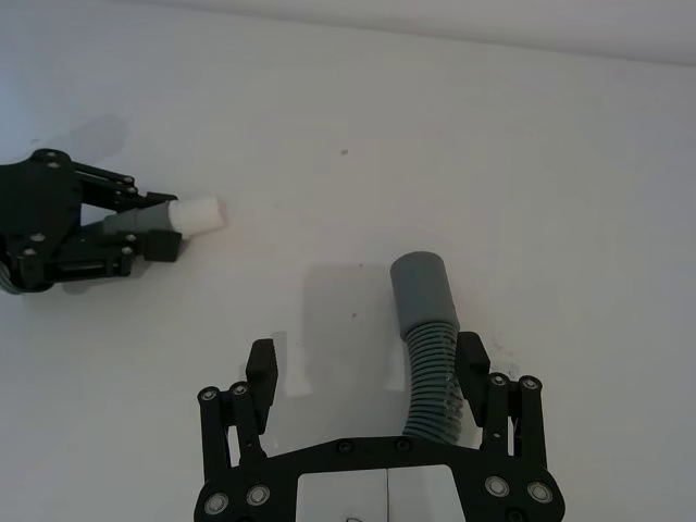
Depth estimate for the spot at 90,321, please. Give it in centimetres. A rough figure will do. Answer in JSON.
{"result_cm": 24}

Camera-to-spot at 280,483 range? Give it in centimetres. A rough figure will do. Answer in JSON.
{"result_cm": 10}

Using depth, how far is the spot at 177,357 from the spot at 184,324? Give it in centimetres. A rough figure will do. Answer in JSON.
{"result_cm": 2}

